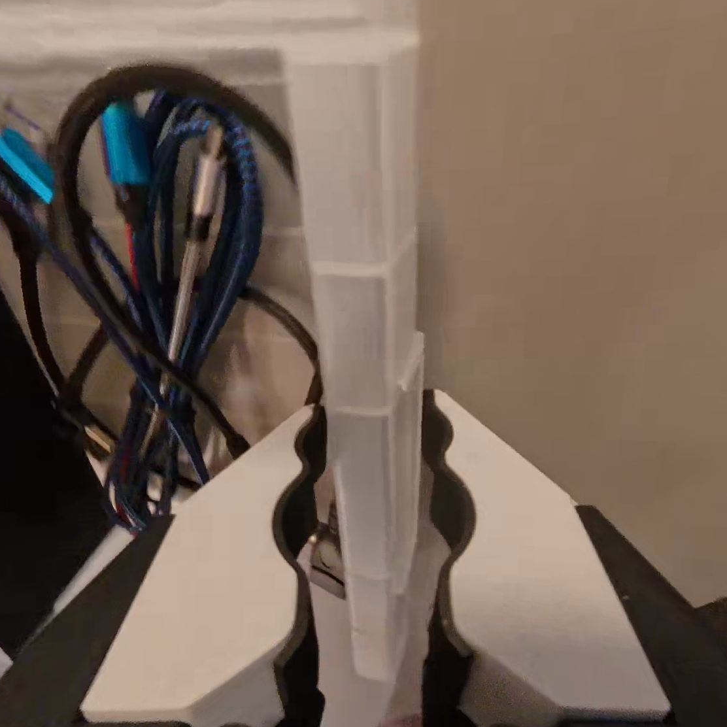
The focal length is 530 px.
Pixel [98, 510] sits 25.4 cm from the camera.
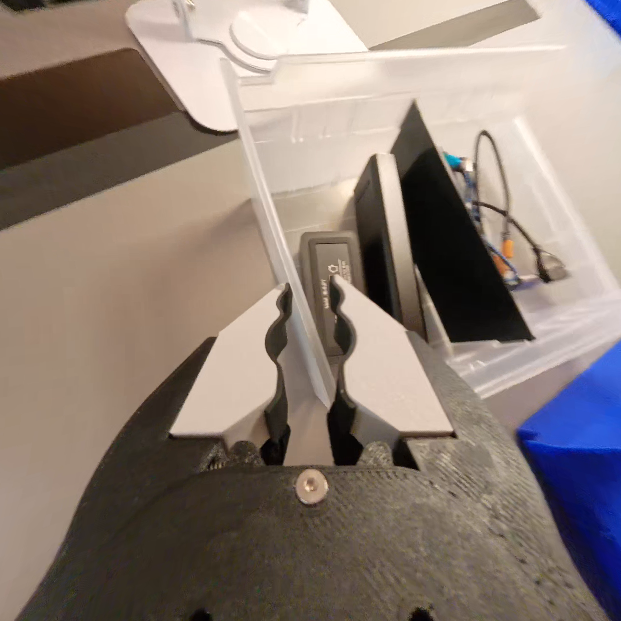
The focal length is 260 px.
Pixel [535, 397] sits 24.7 cm from the camera.
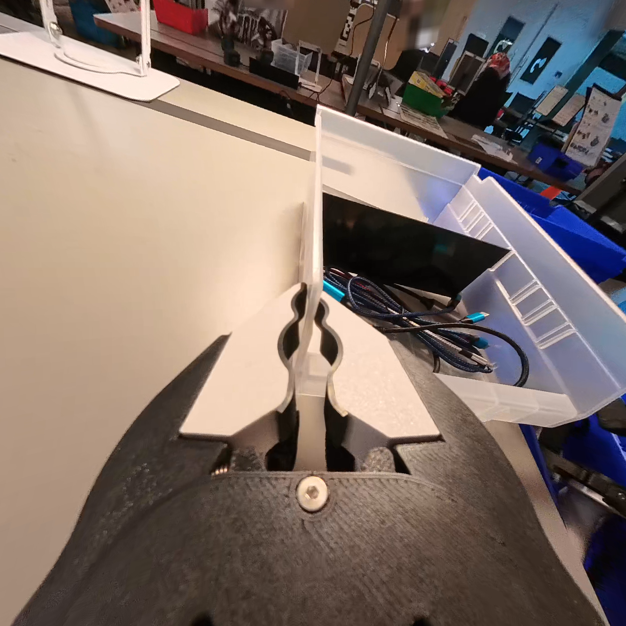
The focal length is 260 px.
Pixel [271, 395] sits 7.5 cm from the camera.
